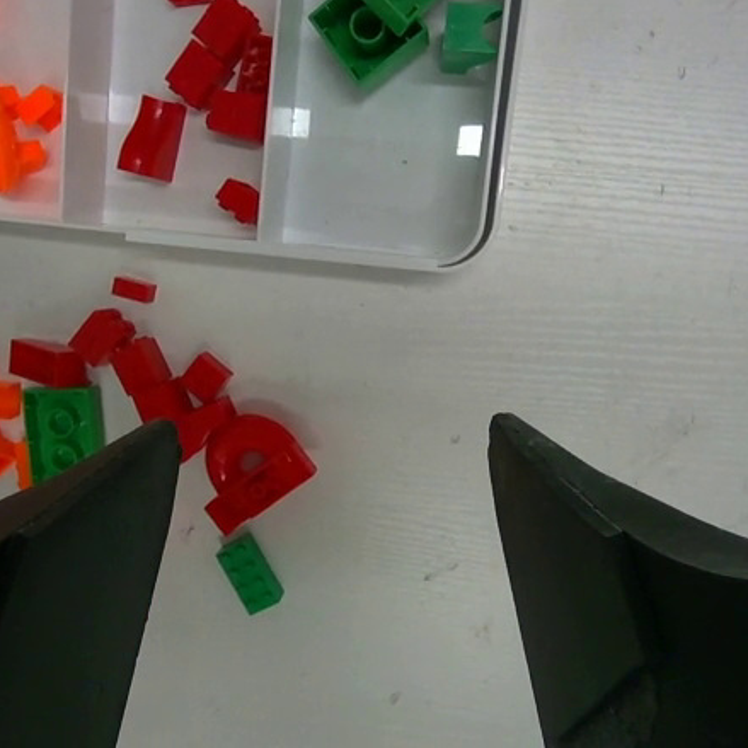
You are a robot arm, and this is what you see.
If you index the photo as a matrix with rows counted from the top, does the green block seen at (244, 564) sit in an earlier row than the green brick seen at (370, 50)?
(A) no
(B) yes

(A) no

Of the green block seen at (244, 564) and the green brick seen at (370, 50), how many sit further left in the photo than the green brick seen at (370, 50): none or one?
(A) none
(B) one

(B) one

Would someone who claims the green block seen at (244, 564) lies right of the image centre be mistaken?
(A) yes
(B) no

(A) yes

